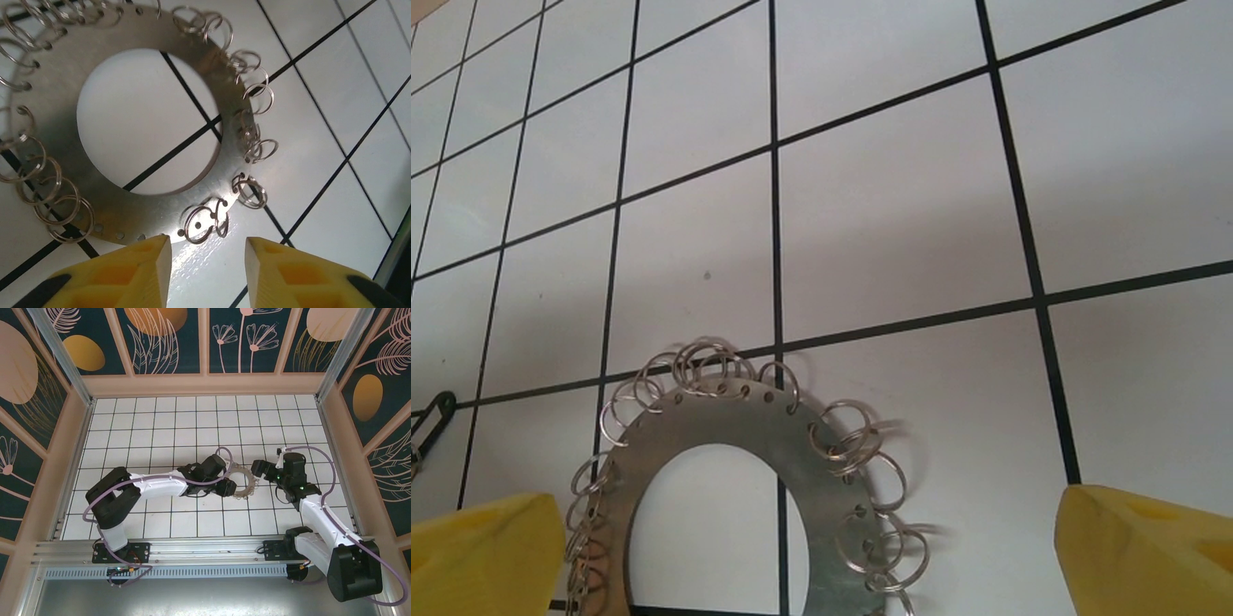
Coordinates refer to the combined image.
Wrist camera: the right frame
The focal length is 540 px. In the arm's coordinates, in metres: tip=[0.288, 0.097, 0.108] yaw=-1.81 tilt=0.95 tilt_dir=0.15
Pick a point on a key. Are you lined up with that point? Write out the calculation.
Key: pixel (415, 444)
Where the gripper would land, going straight down: (947, 526)
Offset right in the picture ≈ -0.307 m
Offset up in the picture ≈ 0.051 m
Picture right, in the arm's axes = (cos(yaw), sin(yaw)) = (cos(-1.81), sin(-1.81)) = (-0.237, -0.972)
Picture up, in the arm's axes = (-sin(yaw), cos(yaw)) = (0.972, -0.237)
Move = offset right · picture right + offset up · picture up = -0.307 · (-0.237, -0.972) + 0.051 · (0.972, -0.237) = (0.122, 0.286) m
Goal = tip + move = (0.288, 0.097) + (0.122, 0.286) = (0.410, 0.383) m
Length of the move = √(0.122² + 0.286²) = 0.311 m
Lined up (within 0.02 m)? 0.311 ≥ 0.02, so no
